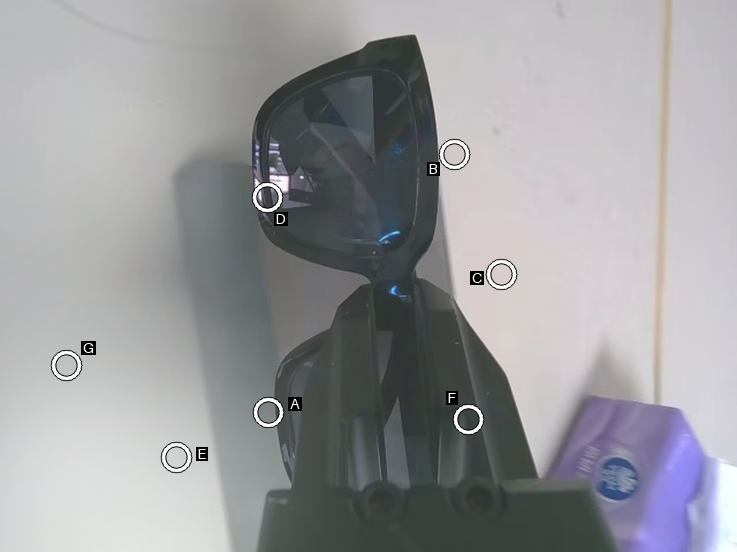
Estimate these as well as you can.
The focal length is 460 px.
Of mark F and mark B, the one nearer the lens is mark F.
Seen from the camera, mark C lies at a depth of 24.8 cm.
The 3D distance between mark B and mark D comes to 13.0 cm.
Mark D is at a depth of 13.4 cm.
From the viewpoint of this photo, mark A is 16.9 cm away.
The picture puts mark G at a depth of 13.3 cm.
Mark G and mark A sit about 6.8 cm from each other.
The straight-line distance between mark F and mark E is 11.1 cm.
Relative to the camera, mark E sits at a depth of 15.0 cm.
